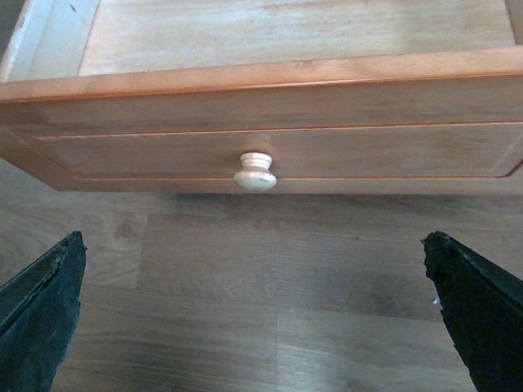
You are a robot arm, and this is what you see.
Relative to the gripper, is the round pale knob located at x=254, y=179 on the left? -> No.
Relative to the gripper, is the drawer located at x=351, y=36 on the left? -> No.
How far in the gripper's pointing direction does the drawer located at x=351, y=36 lie beyond the fingertips? In mm, please. Reply in plain English. -> Around 240 mm to go.
how far is the round pale knob located at x=254, y=179 in front of gripper along the direction its pointing
In mm, please. Reply in plain English. -> Looks like 123 mm.
